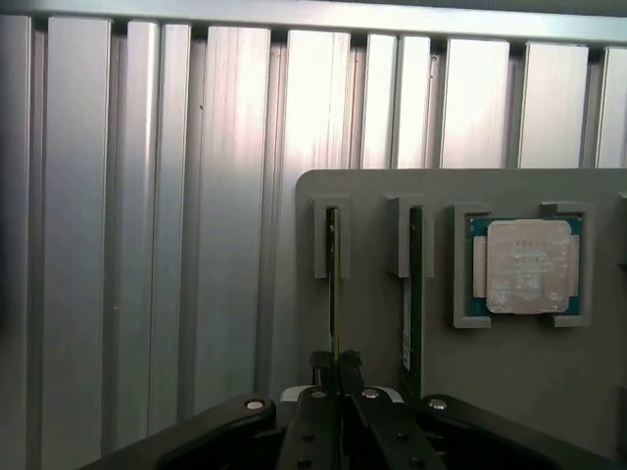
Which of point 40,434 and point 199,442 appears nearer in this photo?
point 199,442

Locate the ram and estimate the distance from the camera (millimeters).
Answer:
[334, 284], 164 millimeters

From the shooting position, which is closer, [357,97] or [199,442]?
[199,442]

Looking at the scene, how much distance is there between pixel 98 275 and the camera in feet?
0.643

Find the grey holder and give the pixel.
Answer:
(510,382)

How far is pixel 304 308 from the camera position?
19.2 cm

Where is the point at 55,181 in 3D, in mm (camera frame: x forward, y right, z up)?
(193, -130, 30)

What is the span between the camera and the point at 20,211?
19.4 cm

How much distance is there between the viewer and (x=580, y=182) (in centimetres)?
18.8

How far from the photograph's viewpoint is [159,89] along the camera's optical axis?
0.633ft

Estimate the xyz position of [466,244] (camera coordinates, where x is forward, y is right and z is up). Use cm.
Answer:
(17.7, 7.1, -0.2)

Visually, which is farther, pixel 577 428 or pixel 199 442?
pixel 577 428

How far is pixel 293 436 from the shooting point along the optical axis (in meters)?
0.084

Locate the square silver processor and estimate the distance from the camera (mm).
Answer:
(528, 264), 175 mm

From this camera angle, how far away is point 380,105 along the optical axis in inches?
7.59

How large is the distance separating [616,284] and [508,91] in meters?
0.110

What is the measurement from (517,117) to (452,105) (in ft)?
0.113

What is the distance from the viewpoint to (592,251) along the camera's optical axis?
176 millimetres

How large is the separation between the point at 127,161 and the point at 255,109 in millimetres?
70
